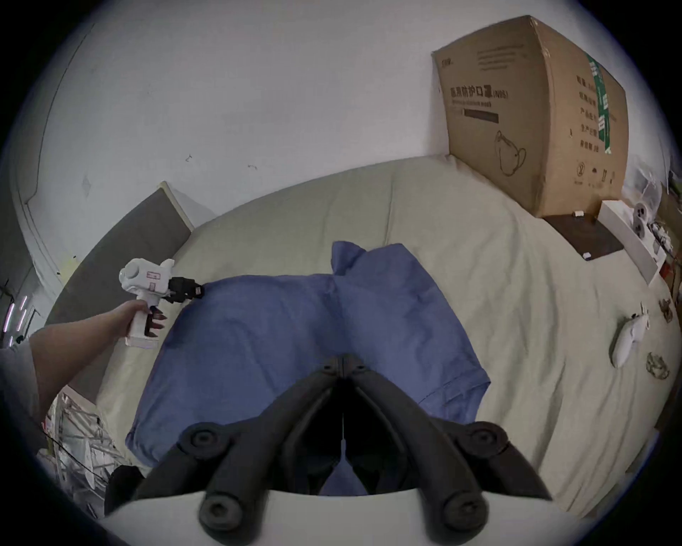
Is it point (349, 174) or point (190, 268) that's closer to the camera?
point (190, 268)

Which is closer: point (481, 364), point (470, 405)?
point (470, 405)

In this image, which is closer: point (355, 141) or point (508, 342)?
point (508, 342)

